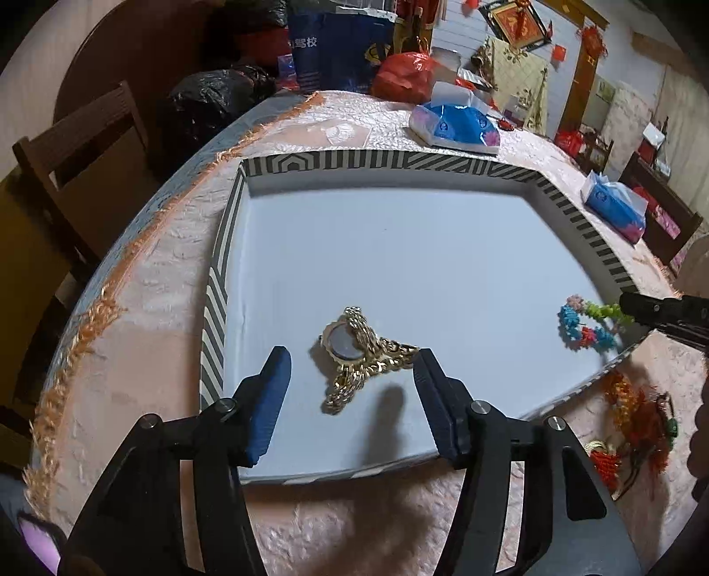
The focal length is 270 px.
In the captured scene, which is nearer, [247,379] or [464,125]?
[247,379]

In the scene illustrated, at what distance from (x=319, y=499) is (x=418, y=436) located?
0.055m

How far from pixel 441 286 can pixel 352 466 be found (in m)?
0.123

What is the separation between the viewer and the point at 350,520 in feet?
0.288

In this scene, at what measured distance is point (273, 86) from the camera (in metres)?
0.763

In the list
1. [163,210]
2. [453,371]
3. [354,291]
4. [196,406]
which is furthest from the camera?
[163,210]

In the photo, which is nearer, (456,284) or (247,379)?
(247,379)

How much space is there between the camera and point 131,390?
0.112 meters

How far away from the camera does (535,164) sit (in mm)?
397

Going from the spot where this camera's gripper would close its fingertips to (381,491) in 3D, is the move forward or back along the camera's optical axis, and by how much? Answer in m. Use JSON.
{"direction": "back", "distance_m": 0.033}

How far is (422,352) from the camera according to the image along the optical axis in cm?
11.2

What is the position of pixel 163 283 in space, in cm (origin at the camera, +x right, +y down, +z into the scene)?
(-13.3, -0.5, 16.3)

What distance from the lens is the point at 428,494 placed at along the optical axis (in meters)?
0.096

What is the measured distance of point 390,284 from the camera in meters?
0.172

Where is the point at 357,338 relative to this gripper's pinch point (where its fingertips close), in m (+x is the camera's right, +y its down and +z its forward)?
(0.004, -0.010, 0.008)

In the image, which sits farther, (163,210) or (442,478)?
(163,210)

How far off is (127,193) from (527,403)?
0.787m

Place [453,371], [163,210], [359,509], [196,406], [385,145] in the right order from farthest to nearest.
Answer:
[385,145] > [163,210] > [453,371] > [196,406] > [359,509]

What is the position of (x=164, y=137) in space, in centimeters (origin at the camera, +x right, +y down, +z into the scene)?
(-48.5, -39.9, 50.7)

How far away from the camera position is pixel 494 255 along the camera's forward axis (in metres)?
0.199

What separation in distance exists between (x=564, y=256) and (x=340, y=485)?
275 millimetres

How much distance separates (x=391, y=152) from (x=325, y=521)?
0.260 metres

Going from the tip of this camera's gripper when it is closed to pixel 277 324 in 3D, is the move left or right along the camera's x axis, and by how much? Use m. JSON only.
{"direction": "left", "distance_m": 0.041}

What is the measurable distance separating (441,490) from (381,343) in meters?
0.083

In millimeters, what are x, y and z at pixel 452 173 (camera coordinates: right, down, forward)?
(101, -116, 239)

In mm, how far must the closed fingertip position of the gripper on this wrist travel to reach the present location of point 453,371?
57

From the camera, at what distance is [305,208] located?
0.713ft
